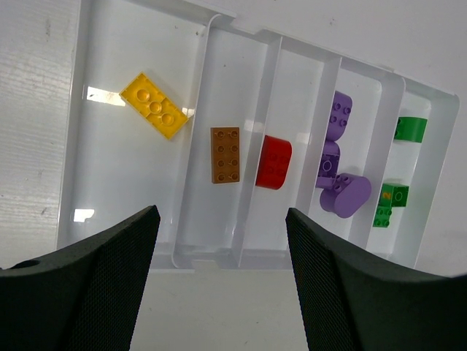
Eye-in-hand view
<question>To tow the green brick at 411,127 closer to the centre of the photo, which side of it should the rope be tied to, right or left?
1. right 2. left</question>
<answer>2</answer>
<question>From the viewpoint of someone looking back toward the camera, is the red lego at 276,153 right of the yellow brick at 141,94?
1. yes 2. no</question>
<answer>2</answer>
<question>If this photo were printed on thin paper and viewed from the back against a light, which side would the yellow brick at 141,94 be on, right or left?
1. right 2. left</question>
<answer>1</answer>
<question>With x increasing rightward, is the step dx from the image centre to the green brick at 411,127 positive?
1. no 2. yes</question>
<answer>2</answer>
